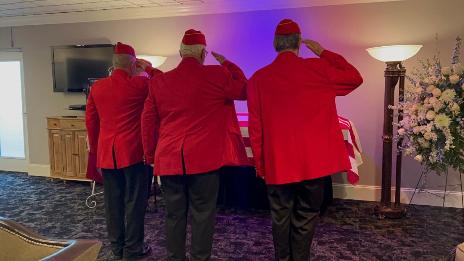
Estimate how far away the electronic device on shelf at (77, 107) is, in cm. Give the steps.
Endpoints: (68, 107), (85, 107)
Real size: about 24.9 cm
Apparent size = 85 - 68 = 17 px
Focal length: about 350 px
Depth = focal length * real size / apparent size = 350 * 24.9 / 17 = 512.6 cm
